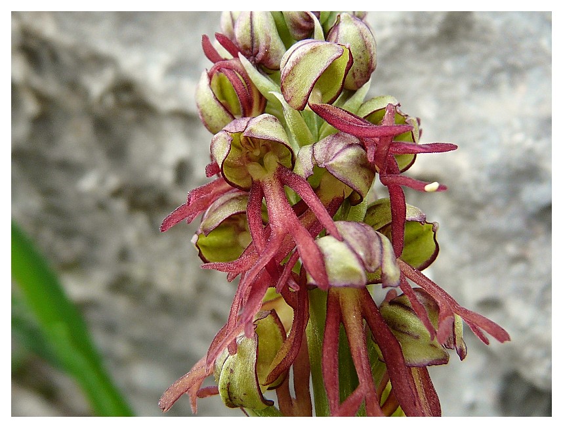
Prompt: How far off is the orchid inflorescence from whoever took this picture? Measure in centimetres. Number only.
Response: 6.6

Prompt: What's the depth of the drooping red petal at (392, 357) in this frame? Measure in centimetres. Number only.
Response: 6.5

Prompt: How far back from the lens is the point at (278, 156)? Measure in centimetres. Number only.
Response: 6.8

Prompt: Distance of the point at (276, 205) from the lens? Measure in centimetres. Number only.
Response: 6.6

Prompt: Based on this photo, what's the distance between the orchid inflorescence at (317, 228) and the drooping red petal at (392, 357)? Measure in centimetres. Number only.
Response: 1.3

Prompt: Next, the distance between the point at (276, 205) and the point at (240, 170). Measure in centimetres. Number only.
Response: 0.5

